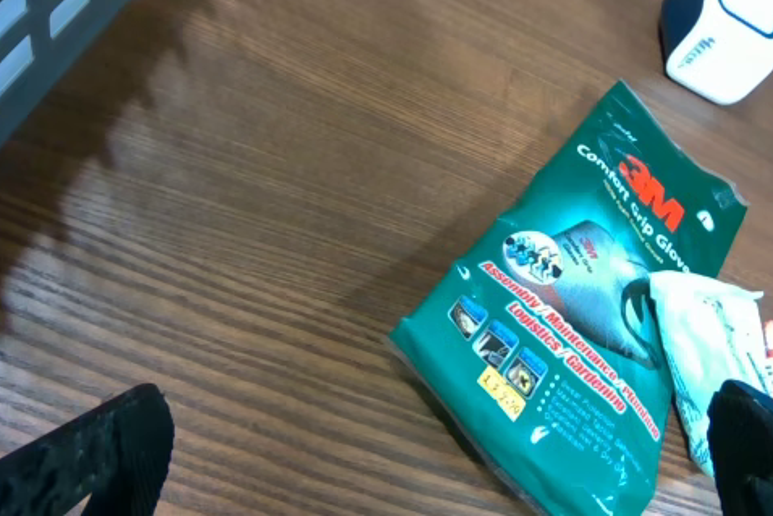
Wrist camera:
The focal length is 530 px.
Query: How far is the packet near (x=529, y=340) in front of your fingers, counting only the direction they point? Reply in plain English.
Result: The packet near (x=529, y=340) lies ahead of the gripper tips, along the gripper axis, by 11.6 cm.
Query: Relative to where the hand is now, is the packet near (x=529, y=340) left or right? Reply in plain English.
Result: To center on the packet near (x=529, y=340), the arm must translate right.
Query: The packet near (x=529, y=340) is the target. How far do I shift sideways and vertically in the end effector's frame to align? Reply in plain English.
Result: To center the packet near (x=529, y=340) on the tool axis, the gripper moves 3.9 cm to the right and 7.6 cm down.
